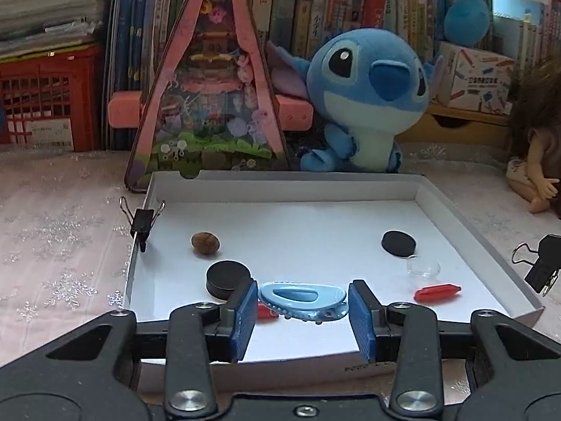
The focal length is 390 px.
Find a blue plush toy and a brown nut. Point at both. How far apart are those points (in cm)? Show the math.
Blue plush toy: pixel (371, 96), depth ≈ 39.4 cm
Brown nut: pixel (206, 243), depth ≈ 30.5 cm
Offset in the image plane ≈ 20.6 cm
Depth offset = 39.4 − 30.5 = 8.9 cm
Total distance = √(offset in the image plane² + depth offset²) = √(20.6² + 8.9²) = 22.4 cm
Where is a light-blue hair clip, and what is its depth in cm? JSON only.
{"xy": [303, 302], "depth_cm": 15.0}
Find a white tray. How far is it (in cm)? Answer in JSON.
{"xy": [343, 235], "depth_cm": 36.7}
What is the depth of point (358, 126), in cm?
41.8
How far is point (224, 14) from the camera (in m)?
0.330
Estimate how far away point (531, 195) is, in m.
0.492
